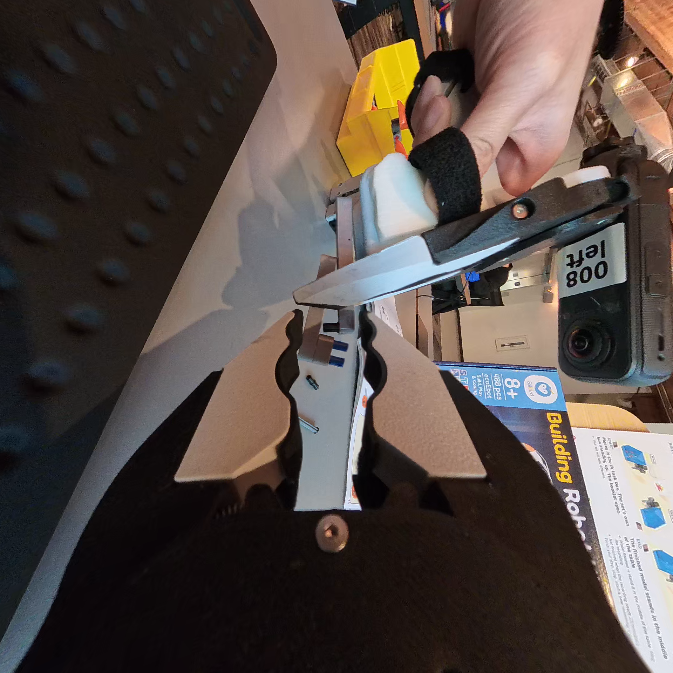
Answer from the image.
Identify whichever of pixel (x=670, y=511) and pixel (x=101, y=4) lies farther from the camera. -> Pixel (x=670, y=511)
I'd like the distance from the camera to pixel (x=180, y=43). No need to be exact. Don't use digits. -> Fifteen centimetres
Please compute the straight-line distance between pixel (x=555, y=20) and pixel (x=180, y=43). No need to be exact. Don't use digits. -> Eighteen centimetres
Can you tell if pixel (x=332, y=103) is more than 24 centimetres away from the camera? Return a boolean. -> True
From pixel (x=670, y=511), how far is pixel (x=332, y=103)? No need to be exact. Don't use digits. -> Seventy-three centimetres
